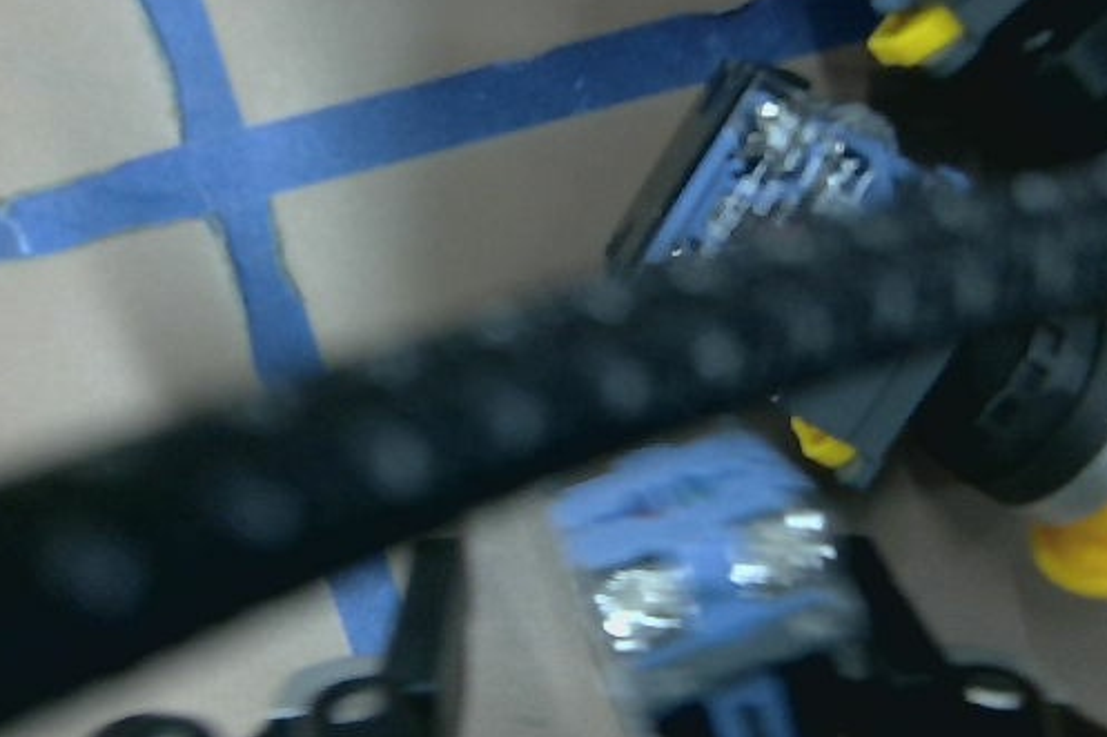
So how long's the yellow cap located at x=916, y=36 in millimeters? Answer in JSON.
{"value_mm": 11}
